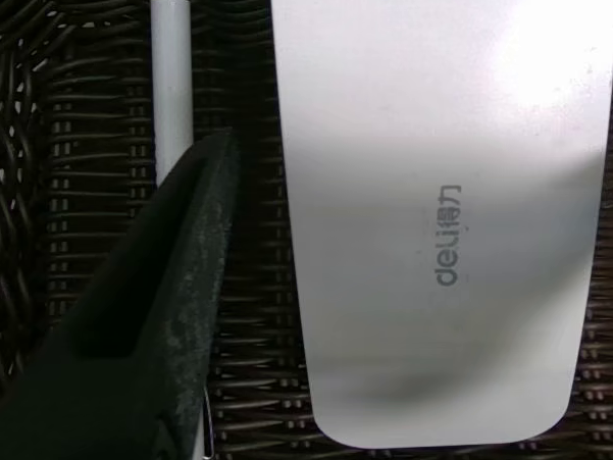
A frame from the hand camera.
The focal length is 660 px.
How far back from the lens is the white pen located at column 170, row 84?
1. 16.0 centimeters 2. 9.0 centimeters
Answer: 1. 16.0 centimeters
How far back is point column 565, row 440 relative to point column 415, row 315, as seen by the camera?
1. 14.9 centimeters 2. 3.0 centimeters 3. 5.1 centimeters 4. 8.7 centimeters
Answer: 3. 5.1 centimeters
At what distance from the camera does point column 479, row 154 appear?
1. 11.9 centimeters 2. 16.8 centimeters
Answer: 1. 11.9 centimeters
need distance the white pen located at column 170, row 84 to the white case located at column 444, row 156
1. 7.3 centimeters 2. 4.6 centimeters
Answer: 1. 7.3 centimeters
Need to know the nearer one: the white case located at column 444, row 156 or point column 107, row 60.
1. point column 107, row 60 2. the white case located at column 444, row 156
Answer: 2. the white case located at column 444, row 156
